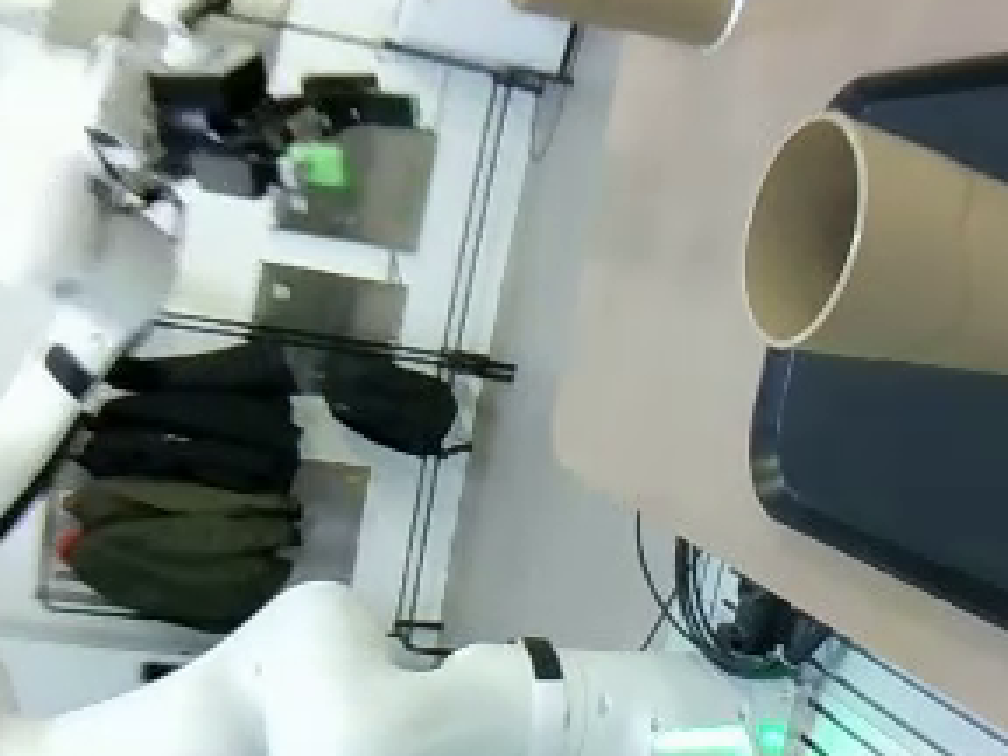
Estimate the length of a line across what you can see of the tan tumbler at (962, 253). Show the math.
True span ≈ 7.2 cm
Edges: (920, 363), (991, 181)
Span in pixels = sqrt((991 - 920)^2 + (363 - 181)^2) = 195 px
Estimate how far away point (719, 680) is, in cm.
101.0
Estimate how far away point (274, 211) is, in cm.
402.4
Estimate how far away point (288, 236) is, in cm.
405.9
